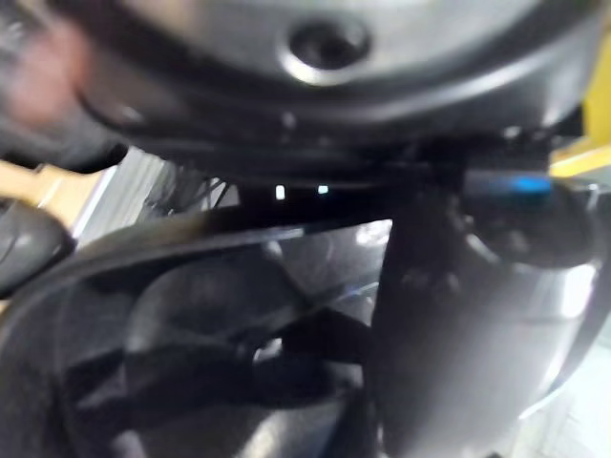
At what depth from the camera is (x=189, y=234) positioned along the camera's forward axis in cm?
6.9

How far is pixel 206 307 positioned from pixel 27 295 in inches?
1.94

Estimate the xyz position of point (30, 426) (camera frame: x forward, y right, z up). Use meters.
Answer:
(0.069, -0.073, -0.046)

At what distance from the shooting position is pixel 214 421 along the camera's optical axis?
98mm

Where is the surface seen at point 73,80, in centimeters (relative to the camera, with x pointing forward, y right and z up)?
(4.9, -4.3, 2.9)

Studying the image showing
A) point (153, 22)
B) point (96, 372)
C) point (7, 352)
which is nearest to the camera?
point (153, 22)

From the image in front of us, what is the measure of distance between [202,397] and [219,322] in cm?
2.6

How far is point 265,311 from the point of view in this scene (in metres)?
0.112

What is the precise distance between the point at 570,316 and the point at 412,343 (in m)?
0.028

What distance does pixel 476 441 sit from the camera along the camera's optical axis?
2.48 inches

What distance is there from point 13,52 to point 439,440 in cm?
20.0

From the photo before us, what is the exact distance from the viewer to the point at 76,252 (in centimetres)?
6.7

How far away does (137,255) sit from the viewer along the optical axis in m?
0.063

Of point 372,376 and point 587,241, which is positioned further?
point 372,376

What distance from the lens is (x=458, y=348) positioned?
53mm

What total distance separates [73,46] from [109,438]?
4.18 inches

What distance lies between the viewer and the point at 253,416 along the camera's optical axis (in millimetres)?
101

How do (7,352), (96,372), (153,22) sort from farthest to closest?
(96,372)
(7,352)
(153,22)

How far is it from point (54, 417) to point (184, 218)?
0.223ft

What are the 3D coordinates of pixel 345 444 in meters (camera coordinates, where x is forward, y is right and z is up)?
(0.098, 0.009, -0.068)

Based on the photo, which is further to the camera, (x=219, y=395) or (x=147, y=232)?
(x=219, y=395)

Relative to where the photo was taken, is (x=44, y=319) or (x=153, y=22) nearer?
(x=153, y=22)

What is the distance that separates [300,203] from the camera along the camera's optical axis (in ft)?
0.247
